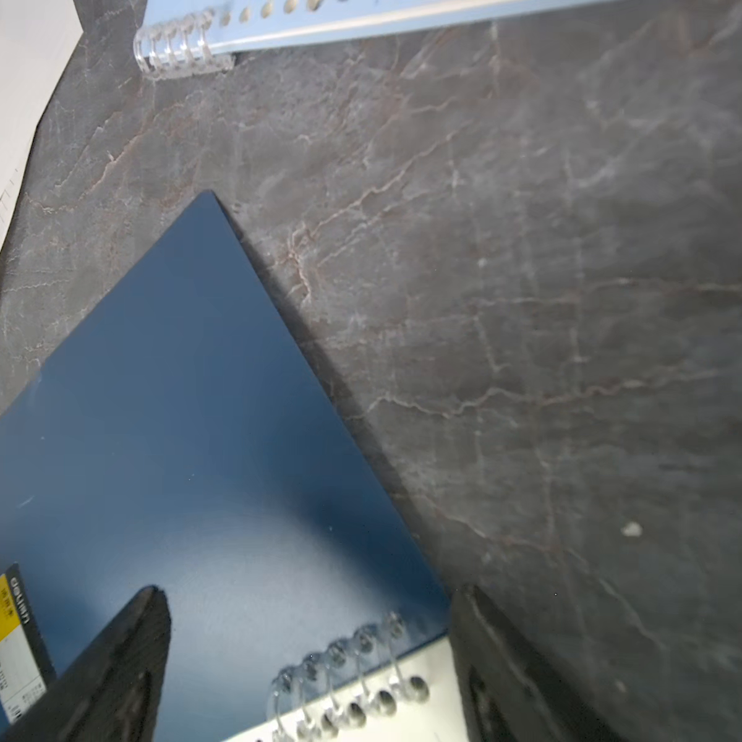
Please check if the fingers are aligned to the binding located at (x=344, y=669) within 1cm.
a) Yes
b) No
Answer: b
